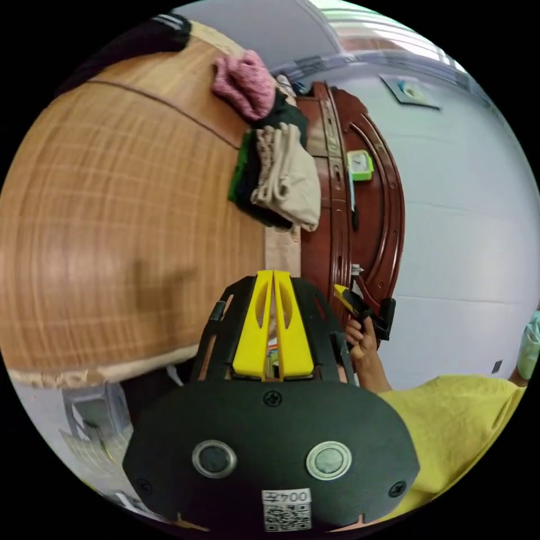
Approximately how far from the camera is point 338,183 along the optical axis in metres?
0.855

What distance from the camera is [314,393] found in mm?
47

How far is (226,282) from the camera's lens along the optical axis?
0.558m

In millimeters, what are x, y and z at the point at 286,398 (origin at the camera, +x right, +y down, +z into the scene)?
(5, 44, 46)

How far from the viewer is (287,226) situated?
741mm

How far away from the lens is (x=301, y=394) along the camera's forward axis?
47mm

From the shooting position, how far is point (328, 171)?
2.831ft

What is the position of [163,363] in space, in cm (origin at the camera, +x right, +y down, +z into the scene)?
(-31.9, 26.0, 36.1)

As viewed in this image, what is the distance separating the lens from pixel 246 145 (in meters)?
0.540

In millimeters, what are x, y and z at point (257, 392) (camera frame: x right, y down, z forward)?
(-5, 42, 48)

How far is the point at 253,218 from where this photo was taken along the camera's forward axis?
2.255 ft

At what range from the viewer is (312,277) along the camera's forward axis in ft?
2.851

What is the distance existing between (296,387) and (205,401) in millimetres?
34
